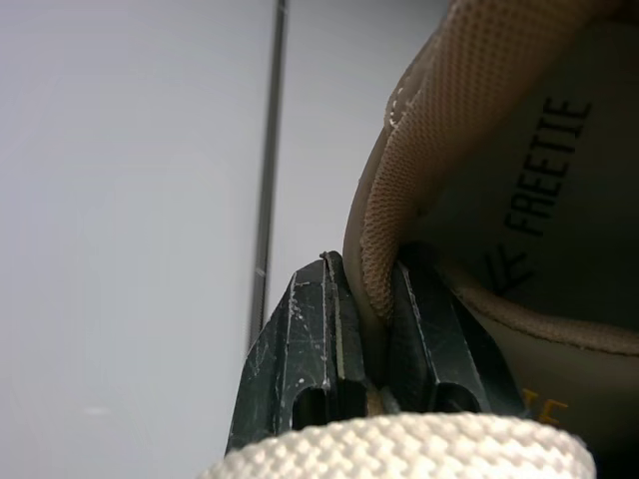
Work out which of pixel [577, 203] and pixel [480, 28] is closer to the camera. Answer in JSON. Answer: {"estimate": "pixel [480, 28]"}
Roughly how far is pixel [524, 446] from pixel [378, 150] in the actual scene (cm)? A rough figure will do. Answer in JSON. Answer: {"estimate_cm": 5}
Which lies at a shorter distance from the camera: pixel [591, 383] or pixel [524, 446]? Answer in JSON. Answer: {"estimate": "pixel [524, 446]"}
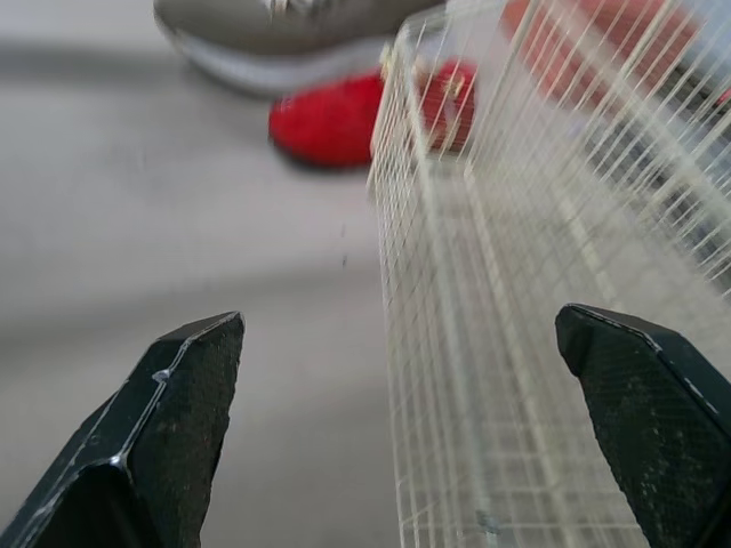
Work out which of pixel [186, 500] and pixel [302, 109] is closer to the camera. Answer in JSON. Answer: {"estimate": "pixel [186, 500]"}
Roughly how far is pixel [186, 500] from pixel [304, 112] in the actual scene (cm)? A rough figure will do. Answer in JSON. Answer: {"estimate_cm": 27}
Which lies at a shorter distance from the camera: pixel [304, 112] or pixel [673, 414]? Answer in JSON. Answer: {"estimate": "pixel [673, 414]"}
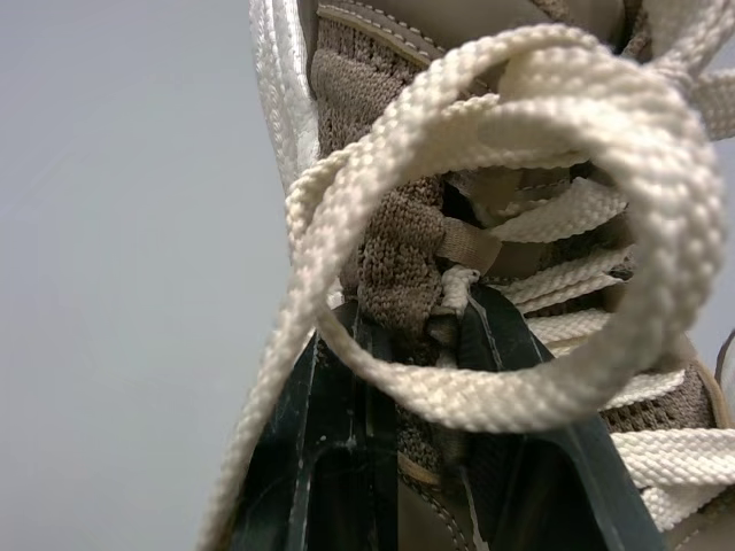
Roughly how far is pixel [339, 140] from pixel [337, 156] in the actual scene (cm)? A rough figure will do. Answer in JSON. Answer: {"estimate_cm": 2}
